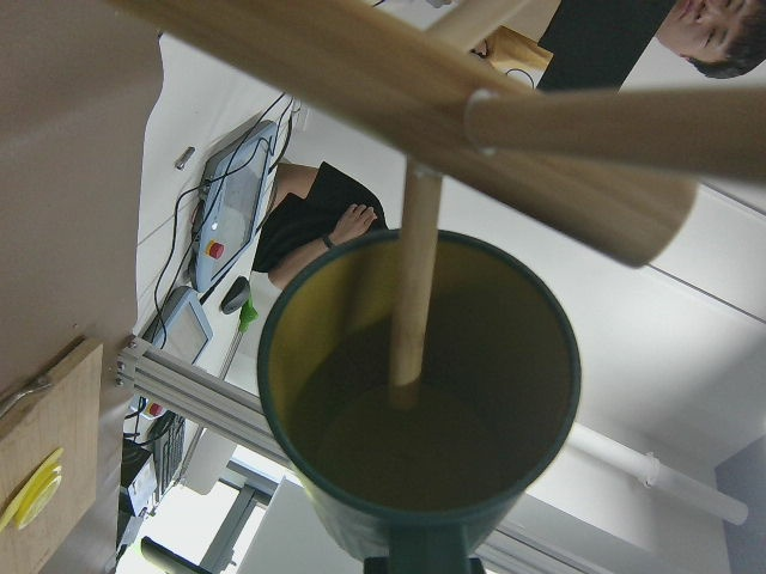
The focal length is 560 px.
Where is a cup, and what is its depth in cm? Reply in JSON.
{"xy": [411, 487], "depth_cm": 16.9}
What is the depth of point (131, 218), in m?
0.523
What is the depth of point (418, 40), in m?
0.110
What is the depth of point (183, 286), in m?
1.027
